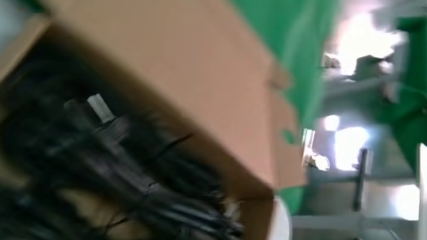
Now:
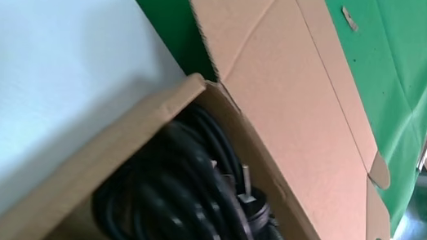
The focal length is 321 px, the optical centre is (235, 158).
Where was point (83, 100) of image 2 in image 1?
out of view
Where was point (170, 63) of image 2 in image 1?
[27, 21]
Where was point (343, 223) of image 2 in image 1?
[235, 117]
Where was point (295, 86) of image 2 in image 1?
[152, 13]
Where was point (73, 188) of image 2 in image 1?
out of view
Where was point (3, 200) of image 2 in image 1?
out of view
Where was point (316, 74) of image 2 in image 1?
[179, 1]
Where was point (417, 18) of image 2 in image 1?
out of view
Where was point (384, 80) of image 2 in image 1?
out of view
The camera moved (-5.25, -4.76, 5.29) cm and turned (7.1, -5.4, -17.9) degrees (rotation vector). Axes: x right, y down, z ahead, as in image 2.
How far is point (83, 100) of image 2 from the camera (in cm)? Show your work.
Same point in image 1: out of view, so can't triangulate
Estimated depth ~ 16.0 cm
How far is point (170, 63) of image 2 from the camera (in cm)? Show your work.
Same point in image 1: (27, 21)
Lens distortion: small
Without the rotation = (27, 21) rotated by (-7.1, 5.4, 17.9) degrees = (117, 24)
Disparity in x = 117 - 170 = -53 px
Pixels from centre = 117 - 235 = -118 px
Depth = (focal length * move right - pixels from centre * move ahead) / disparity = (321 * (-5.25) - (-118) * 5.29) / (-53) = (-1685.25 - (-624.22)) / (-53) = -1061.03 / (-53) = 20.0 cm
